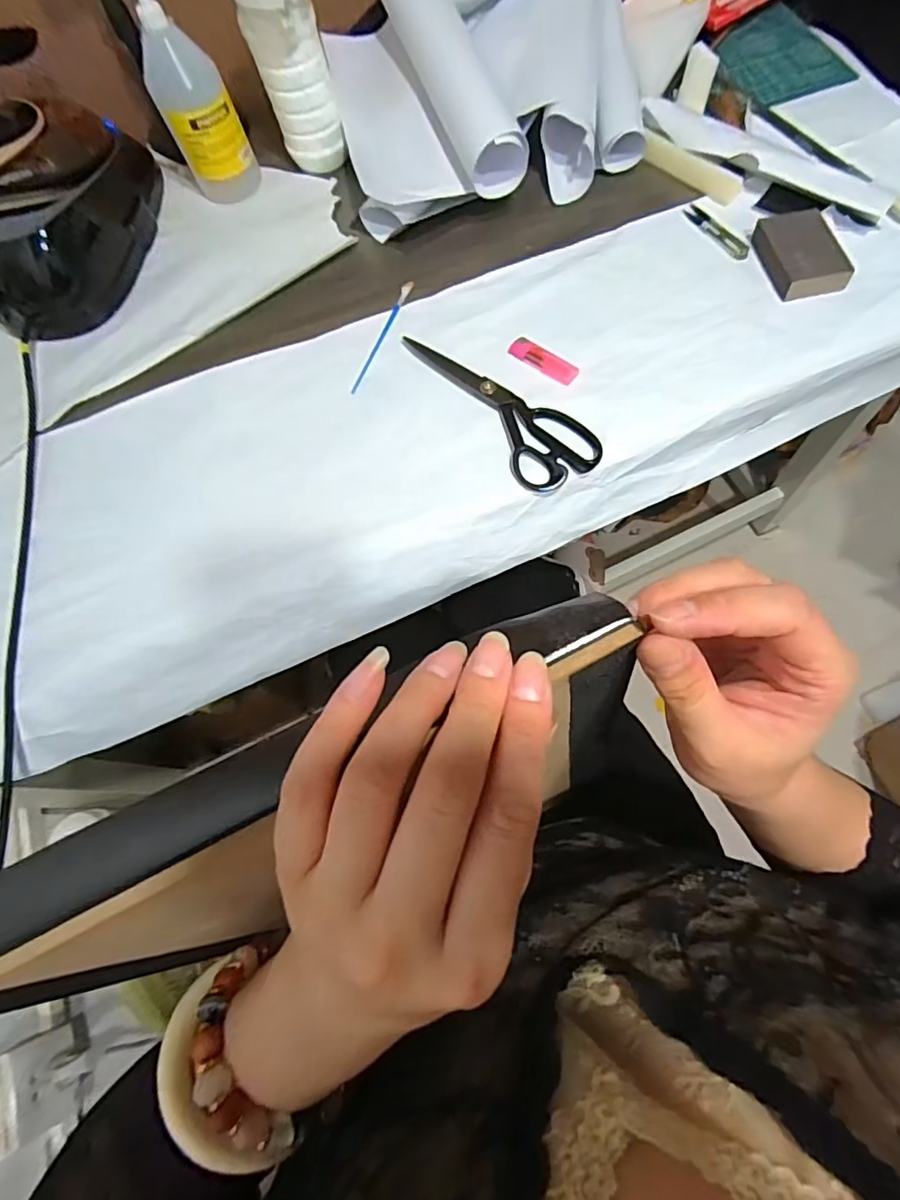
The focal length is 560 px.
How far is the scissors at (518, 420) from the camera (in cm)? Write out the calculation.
Edge pixels: (406, 349), (602, 447)
True span across the line of sight ~ 22.2 cm
Apparent span = sqrt((602 - 406)**2 + (447 - 349)**2) = 219 px
Distance from the camera = focal length * true span / apparent span = 560 * 22.2 / 219 = 56.8 cm
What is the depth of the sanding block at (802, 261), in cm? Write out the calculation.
Edge pixels: (778, 215), (823, 295)
True span across the line of sight ~ 10.0 cm
Apparent span = sqrt((823 - 778)**2 + (295 - 215)**2) = 92 px
Distance from the camera = focal length * true span / apparent span = 560 * 10.0 / 92 = 60.9 cm
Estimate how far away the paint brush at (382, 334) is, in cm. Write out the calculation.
Edge pixels: (410, 282), (354, 394)
True span across the line of sight ~ 13.6 cm
Apparent span = sqrt((410 - 354)**2 + (394 - 282)**2) = 125 px
Distance from the camera = focal length * true span / apparent span = 560 * 13.6 / 125 = 60.9 cm
